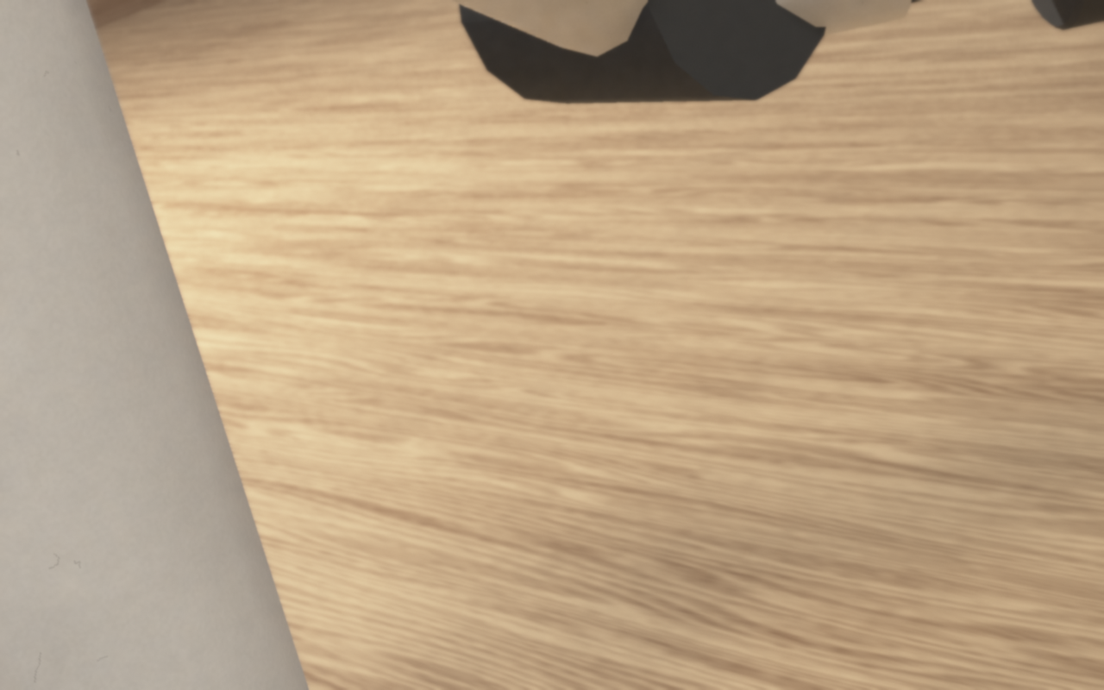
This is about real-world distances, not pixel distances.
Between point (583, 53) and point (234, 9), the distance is 2.58 metres.
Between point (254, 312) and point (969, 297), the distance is 0.57 metres.
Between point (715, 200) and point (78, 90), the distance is 1.05 metres.
